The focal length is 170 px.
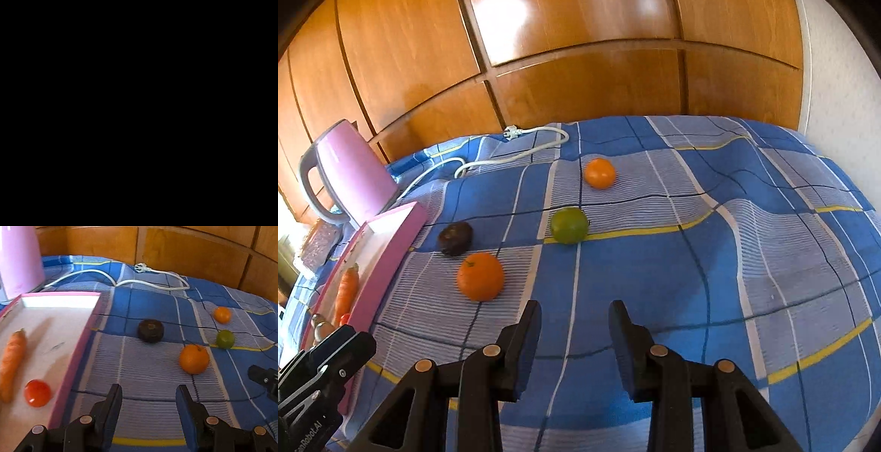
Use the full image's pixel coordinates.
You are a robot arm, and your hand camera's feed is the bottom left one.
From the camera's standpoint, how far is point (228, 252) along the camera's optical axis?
0.433 metres

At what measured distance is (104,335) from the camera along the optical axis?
0.241 metres

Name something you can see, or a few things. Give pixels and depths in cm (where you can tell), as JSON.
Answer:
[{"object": "pink kettle", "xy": [13, 252]}, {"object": "carrot", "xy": [12, 361], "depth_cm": 15.5}, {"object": "red tomato", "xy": [37, 393], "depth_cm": 13.1}]

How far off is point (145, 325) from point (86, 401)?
0.133 meters

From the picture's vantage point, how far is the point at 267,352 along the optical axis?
24.9cm

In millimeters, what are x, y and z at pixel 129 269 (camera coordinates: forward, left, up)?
(444, 29, 201)

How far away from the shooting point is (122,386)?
0.177m

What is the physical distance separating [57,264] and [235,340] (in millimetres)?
529

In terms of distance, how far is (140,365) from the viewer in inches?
8.03

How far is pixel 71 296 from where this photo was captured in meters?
0.268

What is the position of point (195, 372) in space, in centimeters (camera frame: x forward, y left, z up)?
(19.2, -7.0, -4.1)

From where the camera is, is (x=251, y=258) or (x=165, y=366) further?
(x=251, y=258)

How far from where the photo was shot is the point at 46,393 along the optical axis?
0.453 feet

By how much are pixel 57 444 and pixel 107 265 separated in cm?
47.1

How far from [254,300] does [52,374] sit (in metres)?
0.583

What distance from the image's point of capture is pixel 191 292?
0.390 meters

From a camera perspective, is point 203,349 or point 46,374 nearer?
point 46,374
